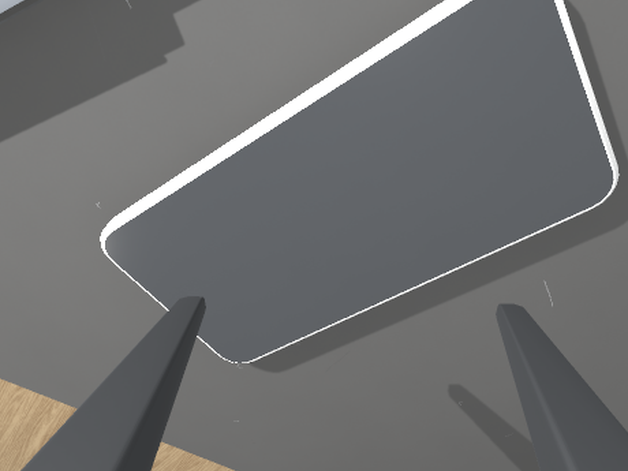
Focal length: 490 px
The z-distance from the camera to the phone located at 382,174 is 143 millimeters.
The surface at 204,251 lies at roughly 164 millimeters from the camera.
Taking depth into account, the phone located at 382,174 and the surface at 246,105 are 43 millimeters apart.
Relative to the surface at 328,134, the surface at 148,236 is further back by 25 millimeters.
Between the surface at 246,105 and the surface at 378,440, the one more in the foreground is the surface at 246,105.
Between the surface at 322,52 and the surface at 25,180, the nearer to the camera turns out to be the surface at 322,52.
